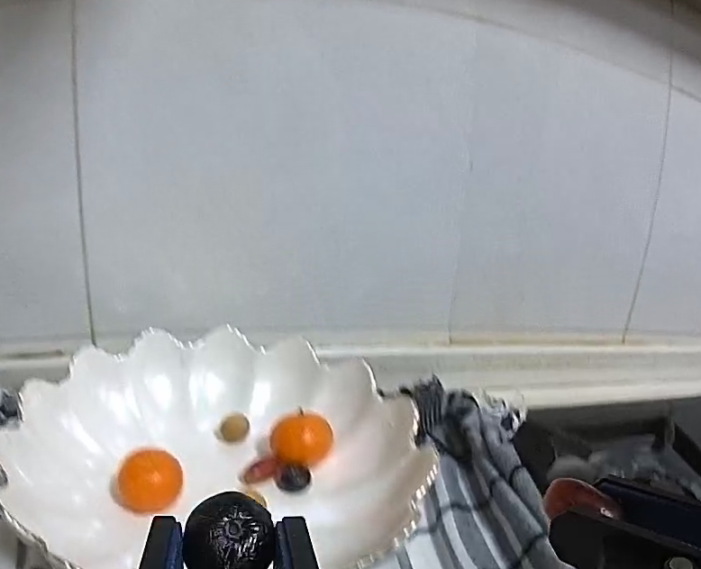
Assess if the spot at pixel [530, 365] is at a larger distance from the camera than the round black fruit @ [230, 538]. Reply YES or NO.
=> YES
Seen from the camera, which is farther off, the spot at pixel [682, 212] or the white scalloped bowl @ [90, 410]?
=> spot at pixel [682, 212]
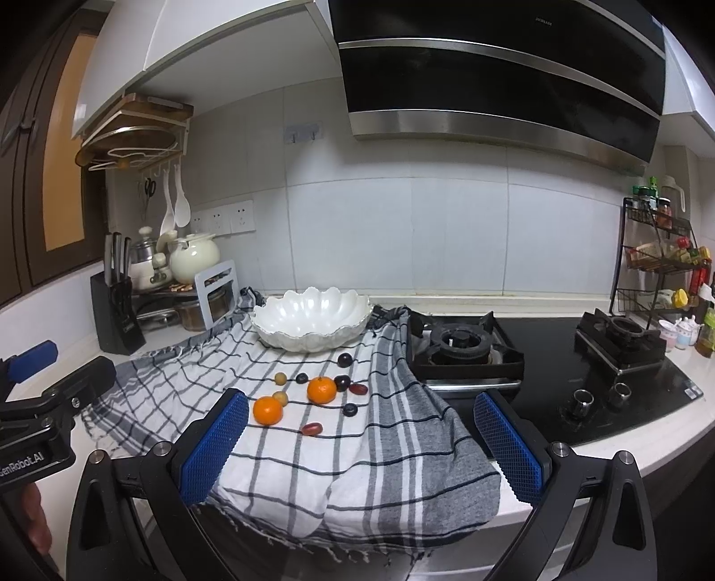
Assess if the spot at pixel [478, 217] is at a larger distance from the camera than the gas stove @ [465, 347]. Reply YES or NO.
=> YES
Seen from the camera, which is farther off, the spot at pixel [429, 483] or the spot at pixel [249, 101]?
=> spot at pixel [249, 101]
